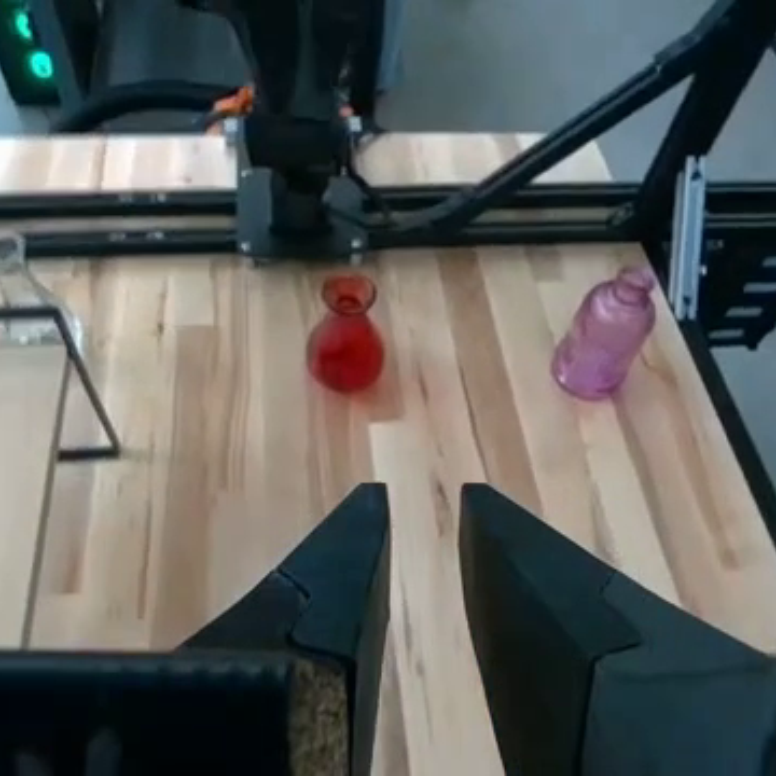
Q: If a person looks straight into the lens, is the pink vase @ (615,315) on their left side relative to the red vase @ (343,343)?
A: yes
Q: If the pink vase @ (615,315) were turned to face away from the red vase @ (343,343), which way would it face in the image, right or left?
A: right
